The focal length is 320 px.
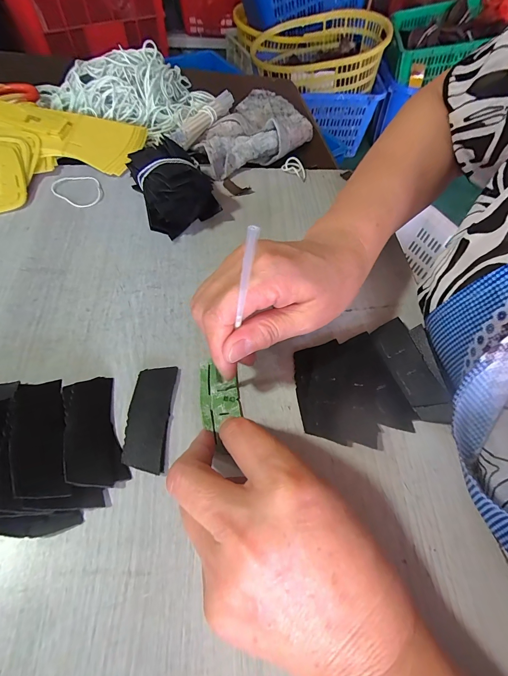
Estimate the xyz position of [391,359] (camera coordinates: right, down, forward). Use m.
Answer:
(0.108, 0.017, 0.249)

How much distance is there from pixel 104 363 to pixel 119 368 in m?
0.013

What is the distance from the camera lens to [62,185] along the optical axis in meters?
0.339

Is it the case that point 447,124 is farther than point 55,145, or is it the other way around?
point 55,145

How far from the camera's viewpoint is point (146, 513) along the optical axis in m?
0.193

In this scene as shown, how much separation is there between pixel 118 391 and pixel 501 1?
7.434 ft

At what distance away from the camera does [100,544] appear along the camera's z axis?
0.184 m

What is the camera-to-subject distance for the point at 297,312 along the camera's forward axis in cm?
19.6

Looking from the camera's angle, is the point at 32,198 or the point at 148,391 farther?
the point at 32,198

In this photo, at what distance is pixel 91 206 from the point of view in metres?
0.329

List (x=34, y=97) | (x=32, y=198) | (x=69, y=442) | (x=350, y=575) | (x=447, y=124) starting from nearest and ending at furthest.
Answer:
(x=350, y=575) < (x=69, y=442) < (x=447, y=124) < (x=32, y=198) < (x=34, y=97)

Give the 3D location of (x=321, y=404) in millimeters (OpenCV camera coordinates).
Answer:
(49, 48, 229)

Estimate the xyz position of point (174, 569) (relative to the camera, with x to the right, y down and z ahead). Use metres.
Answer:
(-0.045, 0.131, 0.180)

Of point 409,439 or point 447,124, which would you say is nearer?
point 409,439

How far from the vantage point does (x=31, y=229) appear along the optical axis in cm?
30.9

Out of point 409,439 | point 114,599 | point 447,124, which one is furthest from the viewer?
point 447,124

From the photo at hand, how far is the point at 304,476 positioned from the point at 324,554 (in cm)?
3.1

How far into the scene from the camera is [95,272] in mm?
285

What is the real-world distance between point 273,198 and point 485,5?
198.4 cm

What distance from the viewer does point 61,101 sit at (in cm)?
39.3

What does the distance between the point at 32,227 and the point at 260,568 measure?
34.9cm

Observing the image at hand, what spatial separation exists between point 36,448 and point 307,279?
187mm

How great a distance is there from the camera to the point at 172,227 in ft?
0.996
